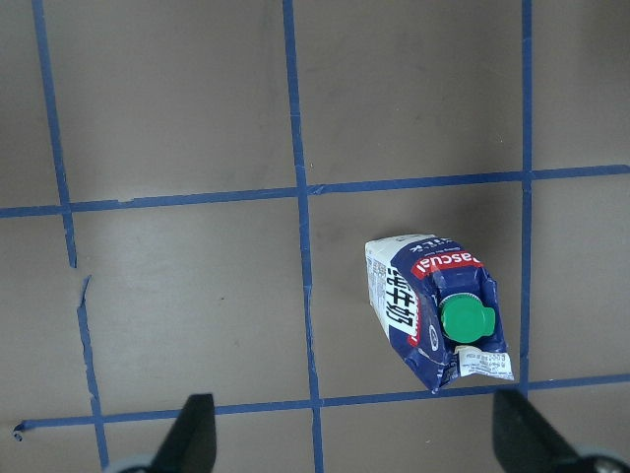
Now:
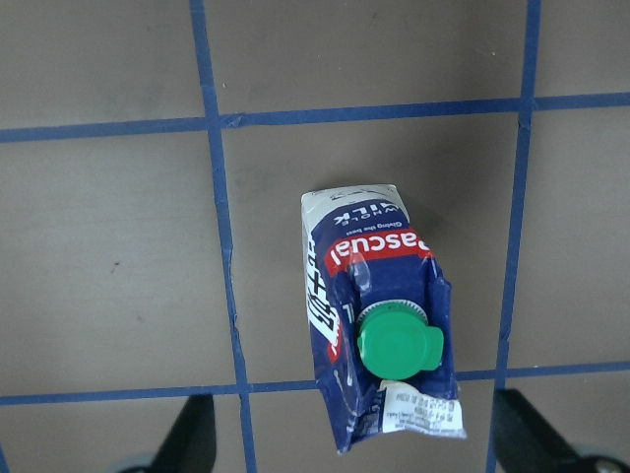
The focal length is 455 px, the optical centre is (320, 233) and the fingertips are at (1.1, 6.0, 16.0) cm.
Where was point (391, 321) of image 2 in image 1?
[462, 305]
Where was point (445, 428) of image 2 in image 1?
[500, 371]
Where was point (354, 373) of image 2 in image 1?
[441, 338]
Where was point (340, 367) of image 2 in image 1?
[422, 345]
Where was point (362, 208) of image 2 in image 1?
[429, 242]
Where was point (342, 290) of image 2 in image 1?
[429, 286]
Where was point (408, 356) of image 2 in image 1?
[473, 326]
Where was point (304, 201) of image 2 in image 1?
[369, 247]
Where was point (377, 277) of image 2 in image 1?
[449, 279]
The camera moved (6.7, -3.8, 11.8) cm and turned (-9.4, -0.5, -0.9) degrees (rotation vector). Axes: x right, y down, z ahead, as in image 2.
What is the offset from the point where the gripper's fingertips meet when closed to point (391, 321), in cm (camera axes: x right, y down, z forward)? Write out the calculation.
Match in image 1: (462, 305)
Lens distortion: small
With the camera's turn undone = (462, 305) rotated by (9.4, 0.5, 0.9) degrees = (464, 232)
Shift in y = 232 - 321 = -89 px
Pixels from centre = 232 - 233 = -1 px
Depth = (focal length × move down - pixels from centre × move ahead) / shift = (455 × (-3.8) - (-1) × 11.8) / (-89) = (-1729 - (-11.8)) / (-89) = -1717.2 / (-89) = 19.3 cm
Right of the camera = (x - centre x) × depth / focal length = (391 - 320) × 19.3 / 455 = 3.0 cm
Down from the camera = (y - centre y) × depth / focal length = (321 - 233) × 19.3 / 455 = 3.7 cm
Offset = (right, down, depth) - fingertips = (3.0, 3.7, 19.3) - (1.1, 6.0, 16.0) = (1.9, -2.3, 3.3) cm
Would the fingertips close on that exact spot? no
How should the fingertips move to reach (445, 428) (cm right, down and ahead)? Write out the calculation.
Match in image 1: (500, 371)
Lens distortion: small
With the camera's turn undone = (500, 371) rotated by (9.4, 0.5, 0.9) degrees = (497, 296)
Shift in y = 296 - 428 = -132 px
Pixels from centre = 296 - 233 = 63 px
Depth = (focal length × move down - pixels from centre × move ahead) / shift = (455 × (-3.8) - 63 × 11.8) / (-132) = (-1729 - 743.4) / (-132) = -2472.4 / (-132) = 18.7 cm
Right of the camera = (x - centre x) × depth / focal length = (445 - 320) × 18.7 / 455 = 5.1 cm
Down from the camera = (y - centre y) × depth / focal length = (428 - 233) × 18.7 / 455 = 8.0 cm
Offset = (right, down, depth) - fingertips = (5.1, 8.0, 18.7) - (1.1, 6.0, 16.0) = (4.0, 2.0, 2.7) cm
Would the fingertips close on that exact spot? no
